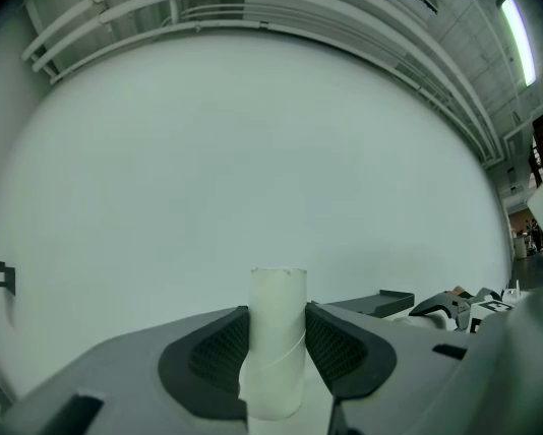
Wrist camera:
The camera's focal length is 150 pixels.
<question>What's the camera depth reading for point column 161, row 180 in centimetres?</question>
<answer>26.5</answer>
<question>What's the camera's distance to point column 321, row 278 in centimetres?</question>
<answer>26.1</answer>
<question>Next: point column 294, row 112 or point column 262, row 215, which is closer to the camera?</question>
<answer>point column 262, row 215</answer>
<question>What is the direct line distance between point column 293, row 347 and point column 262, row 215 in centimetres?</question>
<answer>21.2</answer>
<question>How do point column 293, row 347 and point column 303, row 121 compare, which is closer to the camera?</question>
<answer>point column 293, row 347</answer>
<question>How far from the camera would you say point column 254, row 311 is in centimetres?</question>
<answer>9.9</answer>
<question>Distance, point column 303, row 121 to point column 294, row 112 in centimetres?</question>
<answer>4.0</answer>
